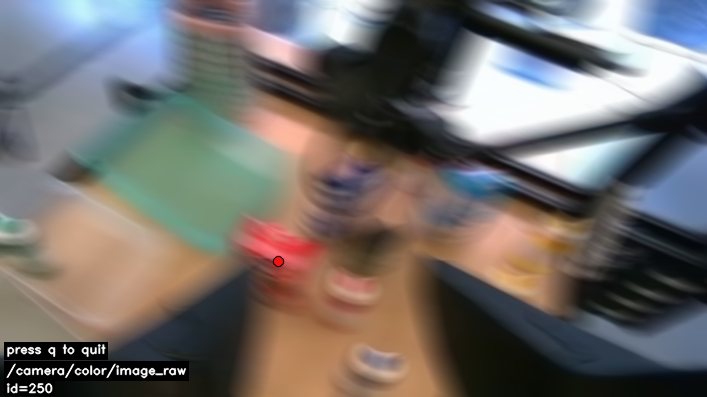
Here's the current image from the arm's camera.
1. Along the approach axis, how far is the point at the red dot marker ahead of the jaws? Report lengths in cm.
31 centimeters
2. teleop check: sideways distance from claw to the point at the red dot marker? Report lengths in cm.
Left: 4 centimeters
